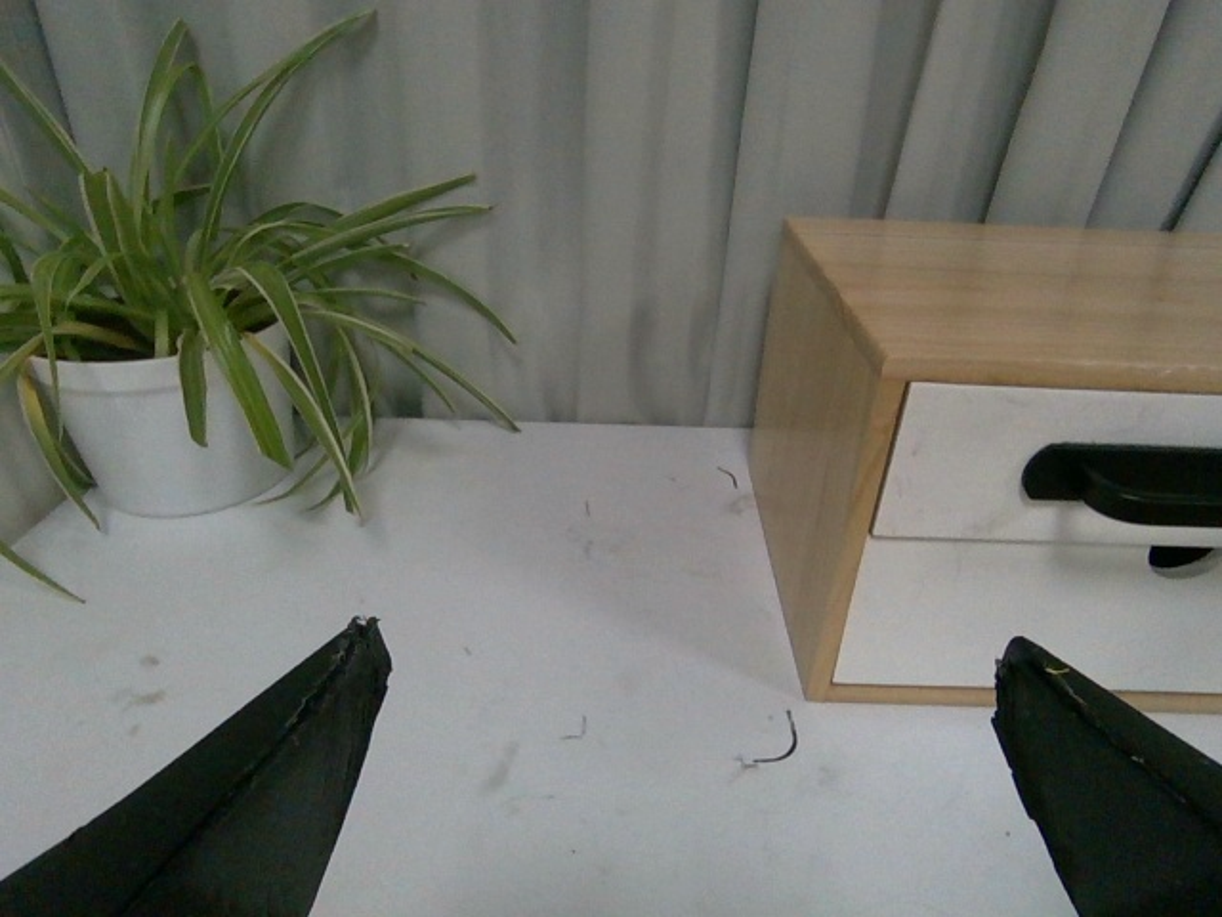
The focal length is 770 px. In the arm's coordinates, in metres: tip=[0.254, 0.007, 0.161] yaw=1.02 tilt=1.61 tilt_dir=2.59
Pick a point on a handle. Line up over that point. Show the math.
Handle: at (1148, 486)
Spot straight below the gripper: below the image
Error right in the image ~ 0.230 m
Error up in the image ~ 0.208 m
Image right, in the arm's axes = (cos(yaw), sin(yaw)) = (cos(1.02), sin(1.02)) = (0.523, 0.852)
Image up, in the arm's axes = (-sin(yaw), cos(yaw)) = (-0.852, 0.523)
Move = error right * image right + error up * image up = 0.230 * (0.523, 0.852) + 0.208 * (-0.852, 0.523) = (-0.057, 0.305) m
New position = tip + move = (0.254, 0.007) + (-0.057, 0.305) = (0.197, 0.312) m
Distance to move = sqrt((-0.057)**2 + 0.305**2) = 0.310 m
Lined up before moving (within 0.02 m)? 0.310 >= 0.02, so no
